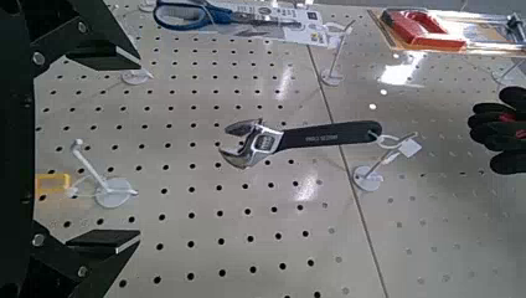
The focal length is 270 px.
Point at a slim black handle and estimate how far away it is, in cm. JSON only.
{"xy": [349, 133], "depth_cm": 23.3}
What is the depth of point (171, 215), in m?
0.270
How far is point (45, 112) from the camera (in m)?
0.319
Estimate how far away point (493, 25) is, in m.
0.406
